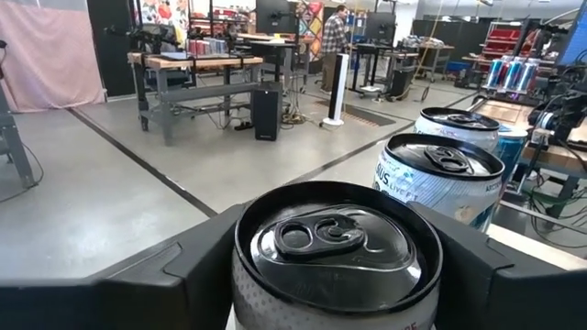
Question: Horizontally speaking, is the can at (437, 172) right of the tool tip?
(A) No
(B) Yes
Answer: B

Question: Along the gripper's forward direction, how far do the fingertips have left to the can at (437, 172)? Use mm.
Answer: 21 mm.

